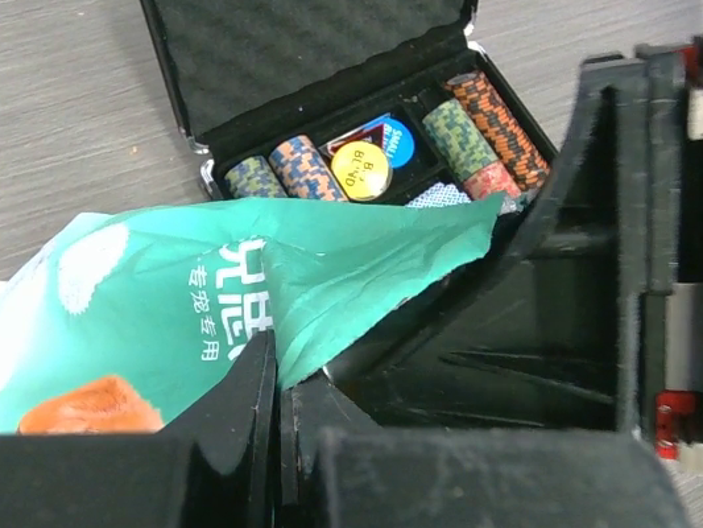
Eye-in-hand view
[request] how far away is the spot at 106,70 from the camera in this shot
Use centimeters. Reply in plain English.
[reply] In this image, the depth of the spot at 106,70 is roughly 49.6 cm.
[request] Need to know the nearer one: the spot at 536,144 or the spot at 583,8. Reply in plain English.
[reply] Of the spot at 536,144 and the spot at 583,8, nearest the camera position is the spot at 536,144.
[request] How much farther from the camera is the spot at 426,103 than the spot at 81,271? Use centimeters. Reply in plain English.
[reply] The depth gap between the spot at 81,271 and the farther spot at 426,103 is 37.7 cm.
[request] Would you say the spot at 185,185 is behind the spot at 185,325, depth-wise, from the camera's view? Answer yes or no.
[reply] yes
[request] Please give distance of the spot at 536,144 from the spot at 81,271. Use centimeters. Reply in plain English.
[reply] Measured point to point, the spot at 536,144 and the spot at 81,271 are 47.3 cm apart.
